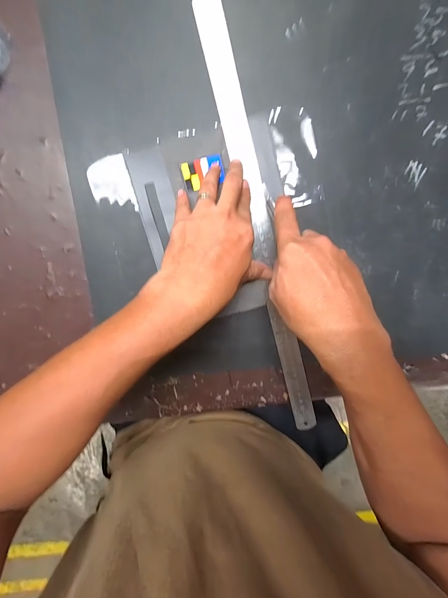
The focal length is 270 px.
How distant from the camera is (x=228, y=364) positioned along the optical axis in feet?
1.200

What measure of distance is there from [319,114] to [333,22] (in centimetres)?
9.0

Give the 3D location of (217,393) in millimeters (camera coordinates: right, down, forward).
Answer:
(-9, 130, 377)

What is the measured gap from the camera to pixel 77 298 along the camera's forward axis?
1.144 feet

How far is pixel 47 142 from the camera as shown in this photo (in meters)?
0.311

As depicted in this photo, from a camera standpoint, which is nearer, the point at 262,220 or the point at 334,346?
the point at 334,346

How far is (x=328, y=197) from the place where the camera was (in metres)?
0.316

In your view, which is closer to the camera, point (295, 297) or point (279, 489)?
point (295, 297)

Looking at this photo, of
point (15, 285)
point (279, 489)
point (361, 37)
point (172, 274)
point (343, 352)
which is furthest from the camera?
point (15, 285)

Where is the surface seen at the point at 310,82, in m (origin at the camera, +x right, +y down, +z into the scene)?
(0.099, -0.247, 0.296)

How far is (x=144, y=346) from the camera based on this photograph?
0.725 feet

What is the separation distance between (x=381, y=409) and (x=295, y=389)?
161mm

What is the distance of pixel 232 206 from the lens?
26.1 centimetres

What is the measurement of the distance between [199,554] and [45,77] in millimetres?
481

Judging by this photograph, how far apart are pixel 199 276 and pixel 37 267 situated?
0.241 m

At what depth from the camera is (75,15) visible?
0.924 feet

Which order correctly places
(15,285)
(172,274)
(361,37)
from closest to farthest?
(172,274)
(361,37)
(15,285)

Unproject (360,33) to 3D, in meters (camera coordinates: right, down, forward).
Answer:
(0.149, -0.291, 0.282)

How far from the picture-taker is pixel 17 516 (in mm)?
236

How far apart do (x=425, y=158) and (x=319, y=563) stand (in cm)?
40.5

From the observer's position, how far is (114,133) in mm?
307

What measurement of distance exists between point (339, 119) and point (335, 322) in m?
0.250

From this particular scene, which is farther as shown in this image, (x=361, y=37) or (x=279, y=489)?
(x=361, y=37)
